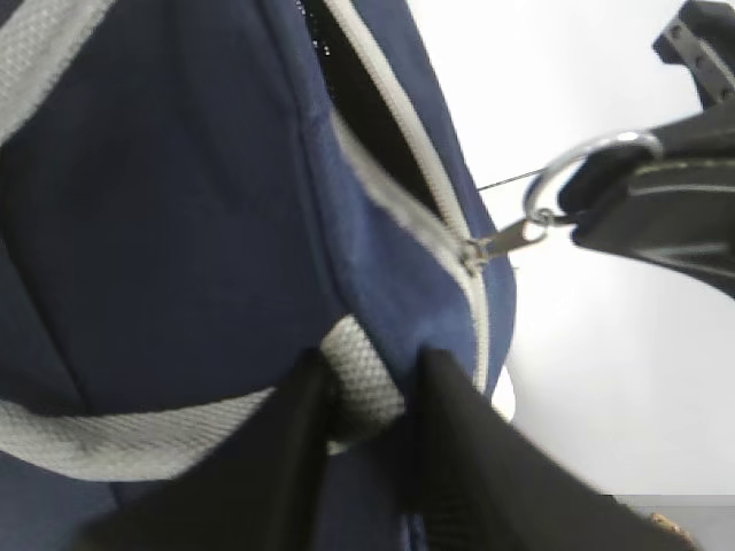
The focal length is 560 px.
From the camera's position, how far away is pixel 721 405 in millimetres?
639

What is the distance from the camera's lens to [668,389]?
25.82 inches

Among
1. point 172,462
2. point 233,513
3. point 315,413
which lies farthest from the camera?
point 172,462

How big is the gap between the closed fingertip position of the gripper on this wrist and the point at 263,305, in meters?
0.034

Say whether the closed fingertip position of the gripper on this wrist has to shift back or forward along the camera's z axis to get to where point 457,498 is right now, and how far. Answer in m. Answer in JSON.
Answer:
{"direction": "back", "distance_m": 0.035}

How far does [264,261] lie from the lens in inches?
4.85

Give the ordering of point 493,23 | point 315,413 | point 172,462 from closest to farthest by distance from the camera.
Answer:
point 315,413 → point 172,462 → point 493,23

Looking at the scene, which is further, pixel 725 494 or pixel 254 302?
pixel 725 494

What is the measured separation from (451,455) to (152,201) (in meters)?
0.087

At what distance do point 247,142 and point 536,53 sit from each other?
0.569 metres

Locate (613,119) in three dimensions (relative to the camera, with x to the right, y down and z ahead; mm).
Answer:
(263, -146, 607)

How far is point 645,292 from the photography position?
63.6 cm

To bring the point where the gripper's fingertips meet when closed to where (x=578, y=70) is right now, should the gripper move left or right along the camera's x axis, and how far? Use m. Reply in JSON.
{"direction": "right", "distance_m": 0.220}

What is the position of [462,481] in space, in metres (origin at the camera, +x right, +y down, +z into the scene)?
(0.014, 0.032, 0.082)

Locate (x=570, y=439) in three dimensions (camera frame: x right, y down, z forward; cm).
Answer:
(25.6, 23.1, 72.0)

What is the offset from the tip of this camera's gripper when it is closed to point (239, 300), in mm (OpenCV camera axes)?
(-31, -22, 8)

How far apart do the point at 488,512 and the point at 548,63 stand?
61.9 centimetres

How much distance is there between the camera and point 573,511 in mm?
64

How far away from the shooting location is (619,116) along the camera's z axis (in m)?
0.604

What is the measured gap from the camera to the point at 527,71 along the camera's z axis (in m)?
0.622

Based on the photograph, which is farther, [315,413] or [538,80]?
[538,80]

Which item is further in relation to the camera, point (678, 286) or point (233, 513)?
point (678, 286)

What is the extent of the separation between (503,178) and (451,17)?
19.2cm

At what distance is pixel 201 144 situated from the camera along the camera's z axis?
0.123 metres

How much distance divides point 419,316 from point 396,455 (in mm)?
27

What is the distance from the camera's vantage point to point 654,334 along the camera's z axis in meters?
0.644

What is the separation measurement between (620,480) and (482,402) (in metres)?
0.735
